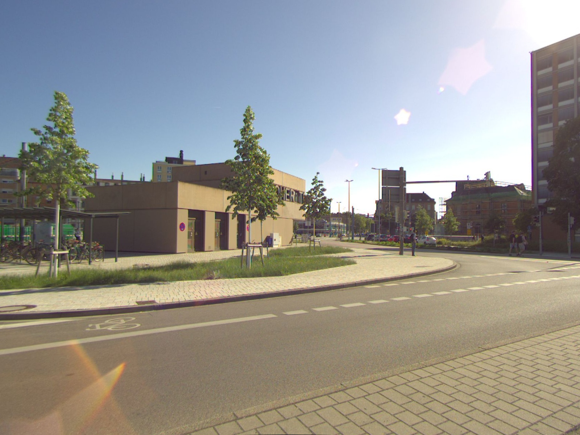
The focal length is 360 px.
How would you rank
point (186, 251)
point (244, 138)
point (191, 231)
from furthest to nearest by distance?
point (191, 231) > point (186, 251) > point (244, 138)

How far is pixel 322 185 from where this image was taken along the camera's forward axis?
26.8 meters

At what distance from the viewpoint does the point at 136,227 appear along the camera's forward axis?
80.4 feet

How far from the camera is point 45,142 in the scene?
36.8ft

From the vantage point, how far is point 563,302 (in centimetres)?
702

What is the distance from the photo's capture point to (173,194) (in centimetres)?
2323

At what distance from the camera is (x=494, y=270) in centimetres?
1300

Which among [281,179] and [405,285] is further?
[281,179]

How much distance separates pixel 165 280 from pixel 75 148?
4.98 m

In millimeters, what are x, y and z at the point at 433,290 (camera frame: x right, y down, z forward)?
(3536, 1730, 8803)

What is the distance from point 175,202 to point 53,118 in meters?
11.9

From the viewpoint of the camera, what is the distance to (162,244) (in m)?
23.6

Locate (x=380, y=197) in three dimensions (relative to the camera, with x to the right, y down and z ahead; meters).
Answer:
(6.67, -1.46, 26.44)

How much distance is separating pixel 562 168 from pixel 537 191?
3213 cm

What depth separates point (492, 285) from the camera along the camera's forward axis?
9.45 m

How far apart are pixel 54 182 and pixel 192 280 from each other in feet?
18.0

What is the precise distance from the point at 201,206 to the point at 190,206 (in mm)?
1308

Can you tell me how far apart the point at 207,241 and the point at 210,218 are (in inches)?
65.8

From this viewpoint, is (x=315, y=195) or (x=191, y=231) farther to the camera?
(x=315, y=195)

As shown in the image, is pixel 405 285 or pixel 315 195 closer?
pixel 405 285

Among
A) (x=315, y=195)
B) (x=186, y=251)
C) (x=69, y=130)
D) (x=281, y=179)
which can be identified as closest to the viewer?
(x=69, y=130)

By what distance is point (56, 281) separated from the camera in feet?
34.1

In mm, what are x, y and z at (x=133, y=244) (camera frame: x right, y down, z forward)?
(-10754, 1805, 24610)
